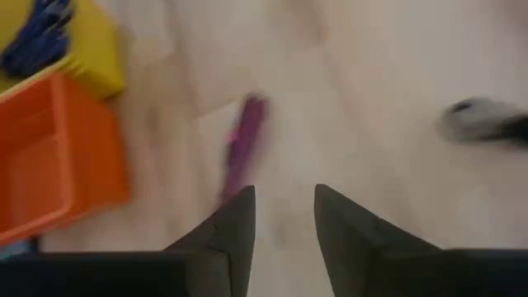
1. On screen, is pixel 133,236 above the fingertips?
no
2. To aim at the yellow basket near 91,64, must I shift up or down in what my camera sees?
up
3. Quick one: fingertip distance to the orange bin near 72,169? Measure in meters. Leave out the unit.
0.158
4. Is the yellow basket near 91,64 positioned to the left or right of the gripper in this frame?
left
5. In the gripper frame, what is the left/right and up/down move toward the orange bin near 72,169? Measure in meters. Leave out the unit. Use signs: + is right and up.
(-0.140, -0.020)
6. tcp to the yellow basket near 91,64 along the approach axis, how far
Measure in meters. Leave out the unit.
0.141
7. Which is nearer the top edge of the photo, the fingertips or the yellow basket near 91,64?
the yellow basket near 91,64
